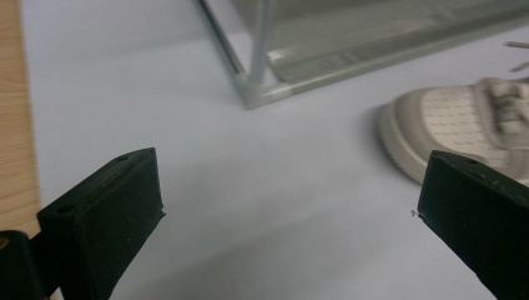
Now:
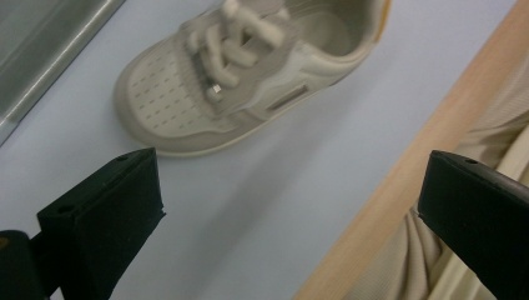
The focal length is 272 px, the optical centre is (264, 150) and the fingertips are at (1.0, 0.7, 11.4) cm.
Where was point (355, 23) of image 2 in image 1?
out of view
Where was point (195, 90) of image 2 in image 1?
[486, 121]
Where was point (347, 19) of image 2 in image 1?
out of view
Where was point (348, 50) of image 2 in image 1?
out of view
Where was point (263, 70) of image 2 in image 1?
out of view
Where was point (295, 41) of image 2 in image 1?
out of view
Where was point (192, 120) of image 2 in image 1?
[472, 142]
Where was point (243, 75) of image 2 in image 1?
out of view
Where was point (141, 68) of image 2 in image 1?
[433, 93]
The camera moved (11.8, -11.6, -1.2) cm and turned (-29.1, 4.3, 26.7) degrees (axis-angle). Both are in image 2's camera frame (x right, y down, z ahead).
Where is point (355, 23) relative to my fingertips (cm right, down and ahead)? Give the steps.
Same point in image 1: out of view, so can't triangulate
Depth by eye ≈ 14.8 cm
Right of the camera = (x - centre x) * depth / focal length = (355 - 264) * 14.8 / 272 = 5.0 cm
Down from the camera = (y - centre y) * depth / focal length = (23 - 150) * 14.8 / 272 = -6.9 cm
From the fingertips = (right, down, depth) - fingertips = (5.0, -6.9, 14.8) - (1.0, 0.7, 11.4) = (4.0, -7.6, 3.4) cm
Between the fingers? no
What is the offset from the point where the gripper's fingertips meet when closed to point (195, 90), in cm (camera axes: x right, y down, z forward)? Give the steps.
Same point in image 1: (486, 121)
Lens distortion: small
With the camera's turn undone = (486, 121) rotated by (29.1, -4.3, -26.7) degrees = (438, -161)
Disparity in y = -161 - 90 = -251 px
Pixels from centre = -161 - 150 = -311 px
Depth = (focal length * move down - pixels from centre * move ahead) / disparity = (272 * (-11.6) - (-311) * (-1.2)) / (-251) = (-3155.2 - 373.2) / (-251) = -3528.4 / (-251) = 14.1 cm
Right of the camera = (x - centre x) * depth / focal length = (195 - 264) * 14.1 / 272 = -3.6 cm
Down from the camera = (y - centre y) * depth / focal length = (90 - 150) * 14.1 / 272 = -3.1 cm
From the fingertips = (right, down, depth) - fingertips = (-3.6, -3.1, 14.1) - (1.0, 0.7, 11.4) = (-4.6, -3.8, 2.7) cm
Between the fingers? no
